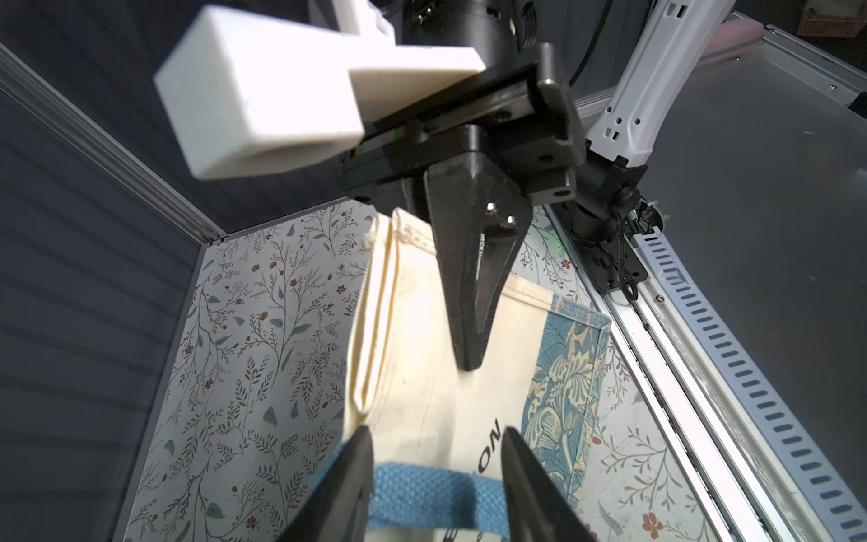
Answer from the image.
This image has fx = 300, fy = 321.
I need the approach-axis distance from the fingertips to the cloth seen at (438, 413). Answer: 0.5 inches
